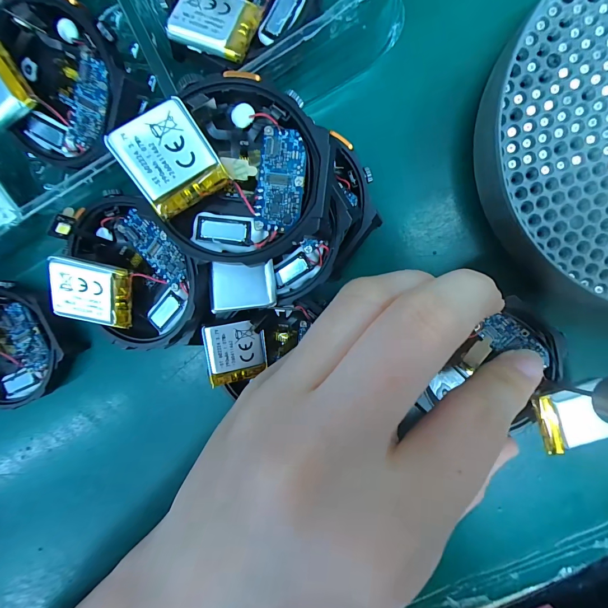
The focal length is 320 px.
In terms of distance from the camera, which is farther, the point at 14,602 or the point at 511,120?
the point at 14,602

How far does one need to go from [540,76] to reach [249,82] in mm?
92

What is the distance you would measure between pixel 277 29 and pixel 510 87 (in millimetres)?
76

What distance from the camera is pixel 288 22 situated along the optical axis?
0.335 feet

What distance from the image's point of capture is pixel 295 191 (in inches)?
3.44

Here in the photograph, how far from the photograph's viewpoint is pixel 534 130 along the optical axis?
0.105 metres

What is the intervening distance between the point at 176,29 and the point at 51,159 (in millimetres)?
61

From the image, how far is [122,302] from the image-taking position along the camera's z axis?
105 millimetres

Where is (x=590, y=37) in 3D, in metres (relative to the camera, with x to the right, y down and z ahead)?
(0.088, -0.082, 0.100)

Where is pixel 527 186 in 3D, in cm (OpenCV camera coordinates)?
(7.3, -3.9, 10.7)

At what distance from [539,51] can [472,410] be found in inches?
4.44

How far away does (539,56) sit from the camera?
10.2cm

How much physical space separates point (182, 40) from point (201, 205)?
53 millimetres

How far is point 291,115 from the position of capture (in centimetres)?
8.5

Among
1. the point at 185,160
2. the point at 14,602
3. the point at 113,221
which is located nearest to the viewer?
the point at 185,160

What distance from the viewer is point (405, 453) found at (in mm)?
73

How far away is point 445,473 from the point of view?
6.9cm

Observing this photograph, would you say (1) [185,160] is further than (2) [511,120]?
No

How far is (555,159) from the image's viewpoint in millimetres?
105

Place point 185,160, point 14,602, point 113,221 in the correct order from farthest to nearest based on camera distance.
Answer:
point 14,602 > point 113,221 > point 185,160

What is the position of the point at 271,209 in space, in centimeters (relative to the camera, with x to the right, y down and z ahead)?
(-0.9, -2.6, 8.8)

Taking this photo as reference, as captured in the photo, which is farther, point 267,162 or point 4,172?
point 4,172
